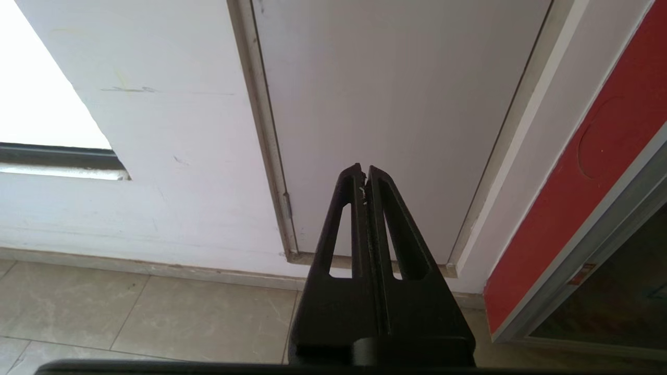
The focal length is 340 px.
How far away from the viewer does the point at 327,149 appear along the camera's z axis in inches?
32.53

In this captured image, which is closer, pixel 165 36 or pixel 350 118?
pixel 165 36

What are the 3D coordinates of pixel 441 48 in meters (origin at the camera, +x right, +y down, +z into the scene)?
(0.193, -0.255, 0.621)

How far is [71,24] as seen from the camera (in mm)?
638

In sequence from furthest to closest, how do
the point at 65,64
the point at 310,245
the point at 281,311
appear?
the point at 281,311
the point at 310,245
the point at 65,64

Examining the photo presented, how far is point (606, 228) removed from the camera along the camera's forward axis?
1.947 ft

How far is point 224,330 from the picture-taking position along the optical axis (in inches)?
46.51

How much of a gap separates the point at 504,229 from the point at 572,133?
12.65 inches

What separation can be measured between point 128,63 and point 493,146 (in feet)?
2.622

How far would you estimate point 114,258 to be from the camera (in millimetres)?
1299

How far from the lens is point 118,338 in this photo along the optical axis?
1170 mm

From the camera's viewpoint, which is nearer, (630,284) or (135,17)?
(135,17)

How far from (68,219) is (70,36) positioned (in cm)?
74.8

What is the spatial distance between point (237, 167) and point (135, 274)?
32.77 inches

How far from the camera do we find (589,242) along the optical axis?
24.63 inches

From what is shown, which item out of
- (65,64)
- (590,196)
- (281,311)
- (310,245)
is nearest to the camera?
(590,196)

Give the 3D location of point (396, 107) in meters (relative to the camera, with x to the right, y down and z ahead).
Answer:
(0.128, -0.171, 0.720)

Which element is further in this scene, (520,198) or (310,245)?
(310,245)

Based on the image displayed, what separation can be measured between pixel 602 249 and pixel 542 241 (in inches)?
5.08

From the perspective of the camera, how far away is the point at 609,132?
570 mm

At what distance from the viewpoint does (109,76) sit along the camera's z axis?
71.0 cm

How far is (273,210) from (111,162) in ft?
1.602

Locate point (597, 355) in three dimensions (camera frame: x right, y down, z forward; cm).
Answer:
(84.3, 54.4, 107.8)
